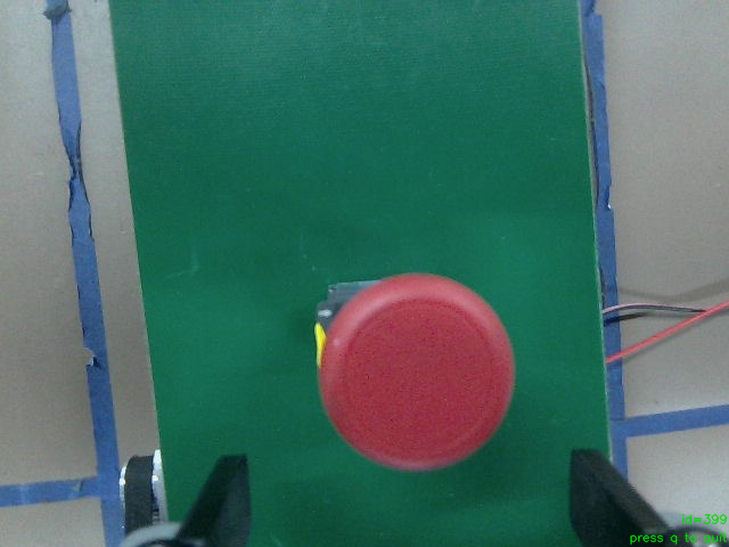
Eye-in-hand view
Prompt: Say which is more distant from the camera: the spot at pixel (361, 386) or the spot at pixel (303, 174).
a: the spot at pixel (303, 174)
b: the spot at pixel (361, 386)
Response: a

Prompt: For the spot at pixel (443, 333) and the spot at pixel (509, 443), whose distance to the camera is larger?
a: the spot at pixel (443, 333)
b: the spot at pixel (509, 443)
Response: b

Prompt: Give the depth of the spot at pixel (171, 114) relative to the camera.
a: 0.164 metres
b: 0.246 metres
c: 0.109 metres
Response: a

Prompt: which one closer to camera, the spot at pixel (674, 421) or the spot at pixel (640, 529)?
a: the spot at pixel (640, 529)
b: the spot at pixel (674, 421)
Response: a

